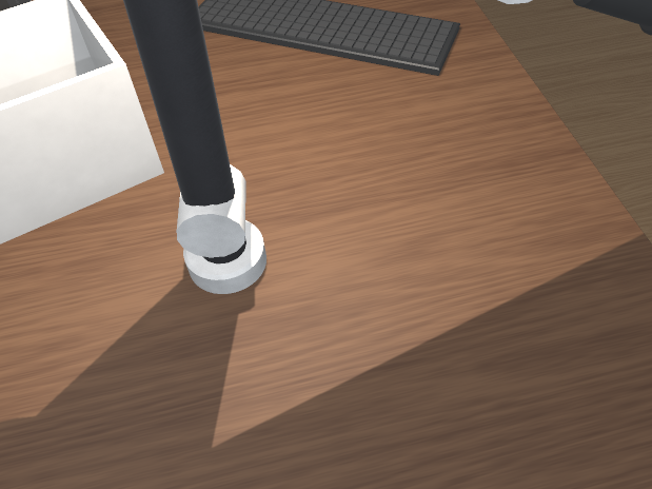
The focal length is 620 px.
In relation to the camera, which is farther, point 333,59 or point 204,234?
point 333,59

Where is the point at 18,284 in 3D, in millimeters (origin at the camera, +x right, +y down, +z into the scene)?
(-358, 46, 731)

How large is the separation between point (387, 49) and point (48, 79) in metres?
0.490

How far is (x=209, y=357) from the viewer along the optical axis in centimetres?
65.7

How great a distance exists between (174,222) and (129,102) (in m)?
0.152

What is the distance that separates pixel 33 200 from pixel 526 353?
59.4cm

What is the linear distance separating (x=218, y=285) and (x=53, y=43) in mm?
423

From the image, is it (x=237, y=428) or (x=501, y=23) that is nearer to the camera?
(x=237, y=428)

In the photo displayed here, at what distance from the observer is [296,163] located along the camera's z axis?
0.833 metres

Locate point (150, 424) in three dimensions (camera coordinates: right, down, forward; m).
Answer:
(-0.173, 0.176, 0.614)

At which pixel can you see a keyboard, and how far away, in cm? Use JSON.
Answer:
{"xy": [333, 28], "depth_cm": 99.9}

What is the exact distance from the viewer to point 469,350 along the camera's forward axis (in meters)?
0.646

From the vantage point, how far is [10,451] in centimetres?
60.4

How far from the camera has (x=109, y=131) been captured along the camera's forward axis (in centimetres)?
74.8

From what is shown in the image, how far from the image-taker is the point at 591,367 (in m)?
0.627

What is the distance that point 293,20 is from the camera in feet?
3.344

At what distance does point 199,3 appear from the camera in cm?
109.7
